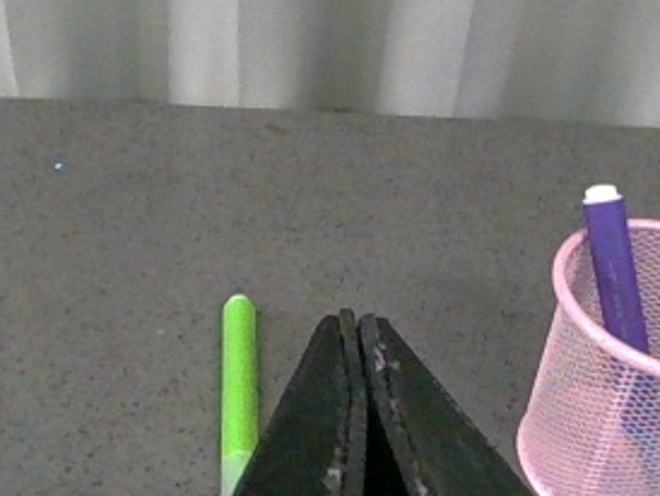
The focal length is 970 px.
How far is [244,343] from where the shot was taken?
17.82 inches

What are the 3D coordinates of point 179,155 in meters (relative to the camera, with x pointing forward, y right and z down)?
(0.601, -0.095, -0.059)

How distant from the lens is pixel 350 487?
7.5 centimetres

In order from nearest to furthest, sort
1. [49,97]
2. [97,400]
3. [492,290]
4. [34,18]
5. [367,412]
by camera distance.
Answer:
[367,412] < [97,400] < [492,290] < [34,18] < [49,97]

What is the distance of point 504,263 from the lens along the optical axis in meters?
0.540

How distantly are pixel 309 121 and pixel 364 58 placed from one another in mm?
60

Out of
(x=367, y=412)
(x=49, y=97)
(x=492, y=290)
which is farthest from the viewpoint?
(x=49, y=97)

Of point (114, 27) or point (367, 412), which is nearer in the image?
point (367, 412)

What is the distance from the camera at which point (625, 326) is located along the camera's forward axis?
1.272 feet

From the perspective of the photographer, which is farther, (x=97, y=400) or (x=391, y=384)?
(x=97, y=400)

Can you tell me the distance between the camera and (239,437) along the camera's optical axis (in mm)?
408

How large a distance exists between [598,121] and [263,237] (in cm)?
29.8

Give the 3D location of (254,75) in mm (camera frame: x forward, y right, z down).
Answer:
(633, -51, -115)

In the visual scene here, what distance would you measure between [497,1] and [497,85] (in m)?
0.067

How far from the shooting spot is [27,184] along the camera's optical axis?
56.1 centimetres

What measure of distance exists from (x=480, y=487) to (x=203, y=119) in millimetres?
584

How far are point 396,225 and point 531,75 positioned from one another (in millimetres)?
191

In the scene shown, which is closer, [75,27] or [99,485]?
[99,485]

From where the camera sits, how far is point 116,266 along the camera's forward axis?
50.5 centimetres

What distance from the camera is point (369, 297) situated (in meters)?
0.505

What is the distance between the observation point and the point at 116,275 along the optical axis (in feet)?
1.640

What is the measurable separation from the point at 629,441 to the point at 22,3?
1.449 ft

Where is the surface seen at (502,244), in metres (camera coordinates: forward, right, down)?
(0.554, 0.096, -0.003)
